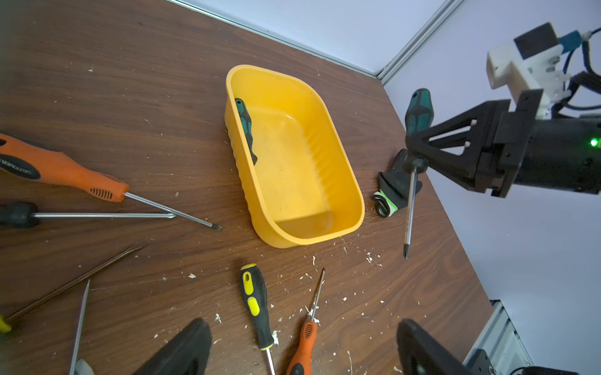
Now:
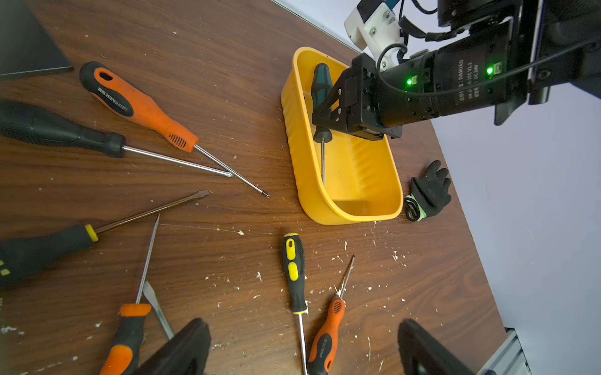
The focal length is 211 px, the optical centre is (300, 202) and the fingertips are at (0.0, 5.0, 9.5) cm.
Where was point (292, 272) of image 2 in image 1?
[252, 308]
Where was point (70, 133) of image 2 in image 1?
out of view
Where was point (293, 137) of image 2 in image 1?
[238, 162]
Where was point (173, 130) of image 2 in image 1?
[94, 183]
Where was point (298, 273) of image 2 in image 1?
[259, 307]
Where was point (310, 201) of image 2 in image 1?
[262, 230]
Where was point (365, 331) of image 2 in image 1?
[344, 346]
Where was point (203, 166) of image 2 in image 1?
[139, 214]
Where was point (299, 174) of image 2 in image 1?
[248, 201]
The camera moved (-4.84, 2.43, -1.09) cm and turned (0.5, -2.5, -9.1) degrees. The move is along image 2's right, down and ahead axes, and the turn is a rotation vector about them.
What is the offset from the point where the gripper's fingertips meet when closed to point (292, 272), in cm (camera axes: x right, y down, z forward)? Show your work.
Same point in image 1: (252, 308)
Lens distortion: small
With the camera's turn undone = (252, 308) rotated by (-0.5, 2.5, 9.1) degrees = (245, 301)
Shift in x = 245 - 292 = -47 px
Pixels from centre = 245 - 300 = -55 px
Depth = (focal length * move right - pixels from centre * move ahead) / shift = (211 * (-4.84) - (-55) * (-1.09)) / (-47) = (-1021.24 - 59.95) / (-47) = -1081.19 / (-47) = 23.0 cm
Right of the camera: about -1.0 cm
Down from the camera: about 7.1 cm
Offset = (right, down, depth) - fingertips = (-1.0, 7.1, 23.0) - (0.0, 5.0, 9.5) = (-1.0, 2.1, 13.5) cm
Between the fingers? no
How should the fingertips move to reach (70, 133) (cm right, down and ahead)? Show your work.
Same point in image 1: out of view, so can't triangulate
Depth by eye: about 16.9 cm
Right of the camera: about -18.5 cm
Down from the camera: about -5.3 cm
Offset = (right, down, depth) - fingertips = (-18.5, -5.3, 16.9) - (0.0, 5.0, 9.5) = (-18.5, -10.3, 7.4) cm
Between the fingers? no
